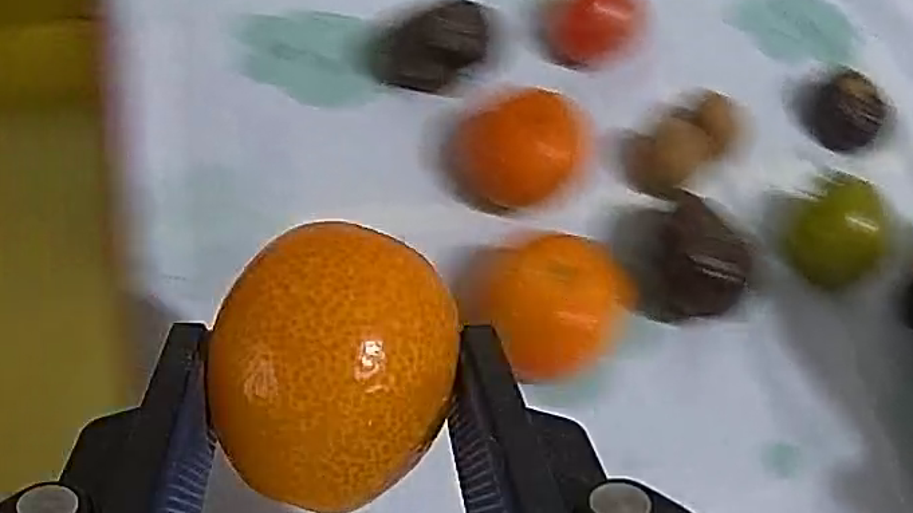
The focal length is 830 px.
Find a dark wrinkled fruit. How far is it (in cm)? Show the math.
Pixel: (441, 40)
Edges: (415, 12), (454, 83)
Span in the image = sqrt((454 - 415)^2 + (83 - 12)^2) = 81 px
Actual span ≈ 2.6 cm
Depth = focal length * actual span / span in the image = 830 * 2.6 / 81 = 26.6 cm
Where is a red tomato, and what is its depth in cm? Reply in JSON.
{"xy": [597, 10], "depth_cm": 27.7}
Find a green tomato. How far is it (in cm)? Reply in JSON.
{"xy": [835, 240], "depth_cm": 22.3}
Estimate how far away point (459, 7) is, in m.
0.265
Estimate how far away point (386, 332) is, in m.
0.105
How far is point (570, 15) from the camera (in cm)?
28.1
